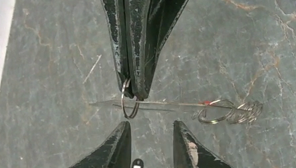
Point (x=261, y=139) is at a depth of 39 cm.
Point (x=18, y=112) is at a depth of 68 cm.
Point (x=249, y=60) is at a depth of 43 cm.
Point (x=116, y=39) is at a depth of 14 cm.
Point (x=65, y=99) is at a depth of 61 cm.
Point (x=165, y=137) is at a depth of 46 cm.
